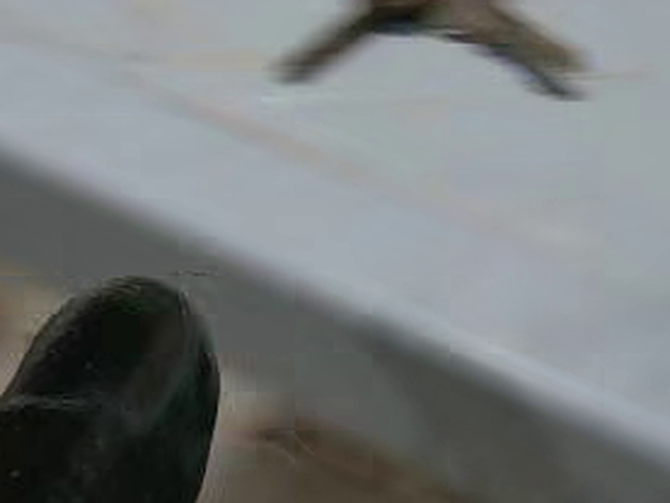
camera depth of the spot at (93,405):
76 millimeters
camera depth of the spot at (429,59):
216 millimeters
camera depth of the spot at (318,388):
197 millimeters
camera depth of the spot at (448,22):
224 millimeters
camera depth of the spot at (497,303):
168 millimeters
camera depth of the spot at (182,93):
208 millimeters
